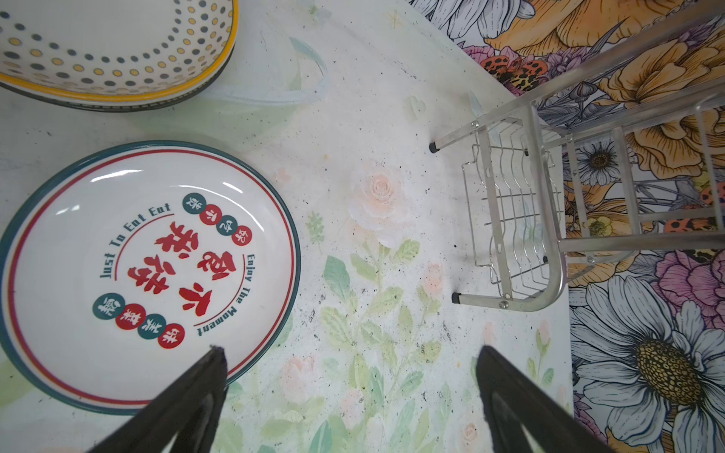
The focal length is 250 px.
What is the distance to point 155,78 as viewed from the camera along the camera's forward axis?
206 mm

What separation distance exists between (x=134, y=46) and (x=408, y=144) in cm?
32.1

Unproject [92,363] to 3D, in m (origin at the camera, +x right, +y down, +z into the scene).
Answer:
(-0.187, 0.098, 0.183)

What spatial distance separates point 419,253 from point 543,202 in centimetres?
16.1

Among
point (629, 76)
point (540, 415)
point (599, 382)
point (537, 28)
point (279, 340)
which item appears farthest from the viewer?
point (599, 382)

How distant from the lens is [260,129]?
10.97 inches

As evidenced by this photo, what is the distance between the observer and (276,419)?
25.1cm

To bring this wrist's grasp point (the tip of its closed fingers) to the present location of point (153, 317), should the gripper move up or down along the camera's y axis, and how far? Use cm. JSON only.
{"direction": "down", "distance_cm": 2.4}

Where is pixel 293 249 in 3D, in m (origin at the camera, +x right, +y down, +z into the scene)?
(-0.060, 0.030, 0.258)

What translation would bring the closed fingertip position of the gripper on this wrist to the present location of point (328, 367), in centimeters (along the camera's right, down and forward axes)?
(-2.7, 10.5, 19.0)

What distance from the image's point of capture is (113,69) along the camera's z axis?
195 mm

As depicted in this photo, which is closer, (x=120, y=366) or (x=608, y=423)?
(x=120, y=366)

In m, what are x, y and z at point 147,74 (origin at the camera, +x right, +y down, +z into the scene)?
(-0.166, -0.109, 0.206)

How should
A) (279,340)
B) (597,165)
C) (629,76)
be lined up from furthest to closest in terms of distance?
(597,165) > (629,76) > (279,340)

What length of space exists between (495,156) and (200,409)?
1.885 ft

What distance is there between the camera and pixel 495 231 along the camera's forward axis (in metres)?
0.339

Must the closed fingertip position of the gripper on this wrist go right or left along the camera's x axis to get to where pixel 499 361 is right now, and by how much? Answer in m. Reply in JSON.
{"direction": "right", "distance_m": 0.049}

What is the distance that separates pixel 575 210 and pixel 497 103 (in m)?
0.385

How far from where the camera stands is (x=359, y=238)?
1.069 feet

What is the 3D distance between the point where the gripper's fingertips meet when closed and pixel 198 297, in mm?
186

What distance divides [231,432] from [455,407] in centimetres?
30.9

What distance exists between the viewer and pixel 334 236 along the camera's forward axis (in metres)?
0.308

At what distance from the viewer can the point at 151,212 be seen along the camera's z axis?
214mm

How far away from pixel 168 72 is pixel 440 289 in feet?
1.309

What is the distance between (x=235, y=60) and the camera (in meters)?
0.275

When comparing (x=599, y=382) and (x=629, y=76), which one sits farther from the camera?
(x=599, y=382)

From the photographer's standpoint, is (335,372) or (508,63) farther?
(508,63)
